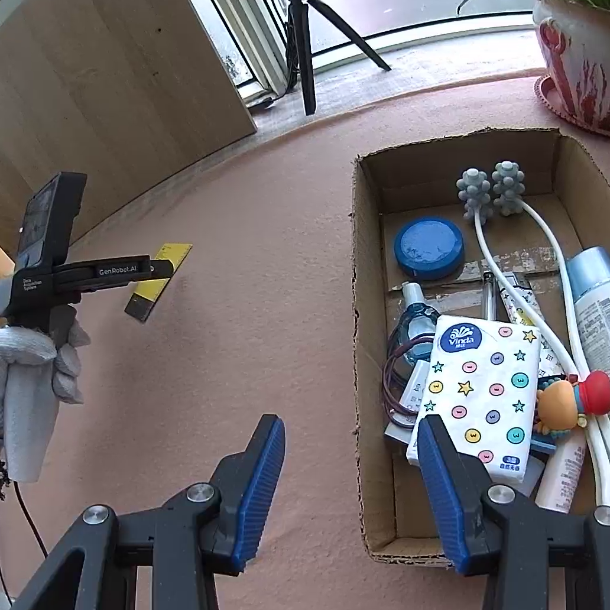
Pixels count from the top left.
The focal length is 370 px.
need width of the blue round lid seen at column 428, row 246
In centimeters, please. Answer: 4.9
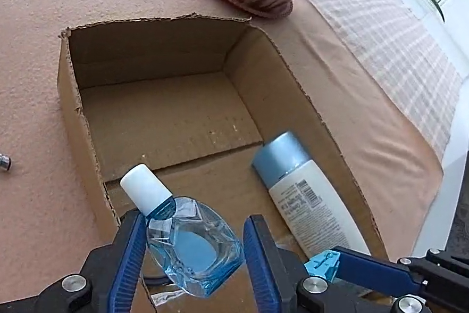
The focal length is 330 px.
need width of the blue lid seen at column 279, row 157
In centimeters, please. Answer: 2.8
